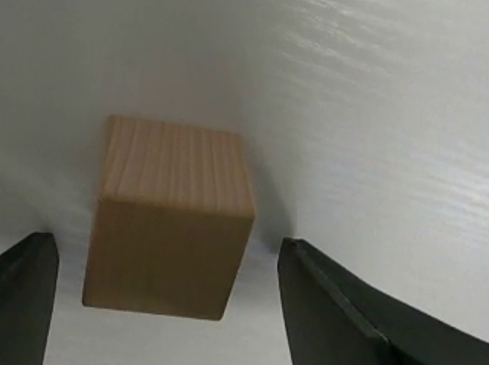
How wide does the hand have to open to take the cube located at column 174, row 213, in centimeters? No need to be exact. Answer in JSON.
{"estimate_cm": 3}
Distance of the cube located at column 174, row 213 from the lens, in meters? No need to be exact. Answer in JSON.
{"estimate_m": 0.11}
